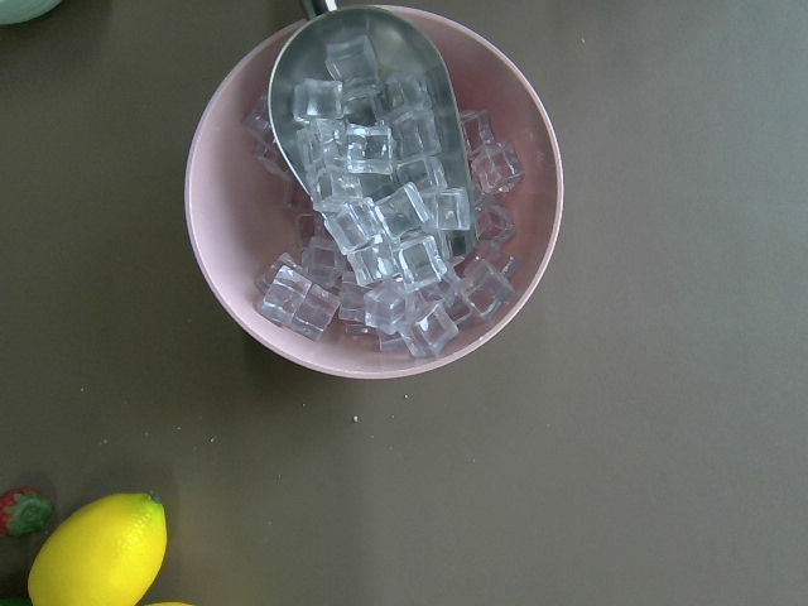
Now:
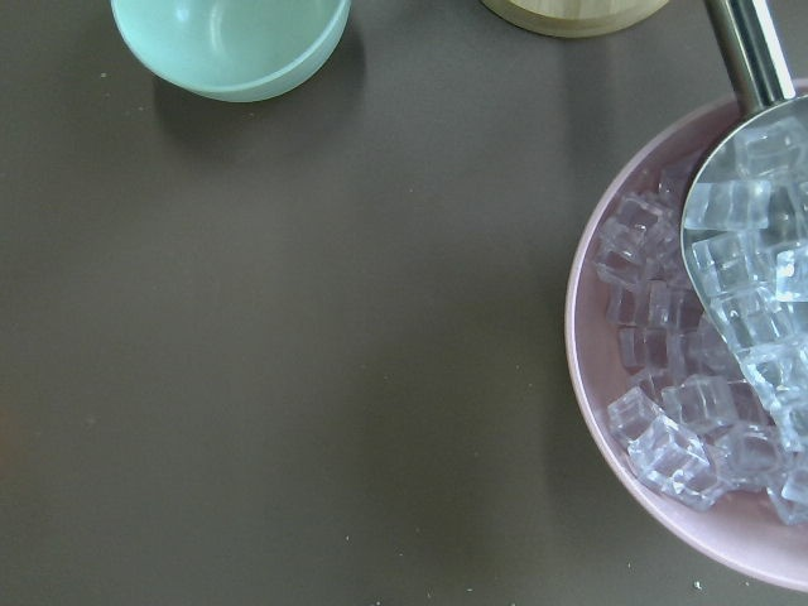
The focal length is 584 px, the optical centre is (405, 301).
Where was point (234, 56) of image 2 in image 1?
out of view
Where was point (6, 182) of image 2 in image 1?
out of view
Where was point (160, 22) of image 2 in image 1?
out of view
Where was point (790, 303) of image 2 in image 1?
[358, 173]
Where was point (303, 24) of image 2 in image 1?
out of view
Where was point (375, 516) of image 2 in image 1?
[106, 371]
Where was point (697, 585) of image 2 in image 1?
[355, 418]
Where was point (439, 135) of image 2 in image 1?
[171, 59]
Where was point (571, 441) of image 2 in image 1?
hidden
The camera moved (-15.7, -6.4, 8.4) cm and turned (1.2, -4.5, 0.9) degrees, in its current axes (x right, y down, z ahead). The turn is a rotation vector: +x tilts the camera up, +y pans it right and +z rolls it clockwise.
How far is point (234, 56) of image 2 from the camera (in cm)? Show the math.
Match in image 1: out of view, so can't triangulate
Estimated depth ≈ 35.8 cm
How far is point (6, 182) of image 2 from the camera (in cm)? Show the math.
Match in image 1: out of view, so can't triangulate
Estimated depth ≈ 37.8 cm
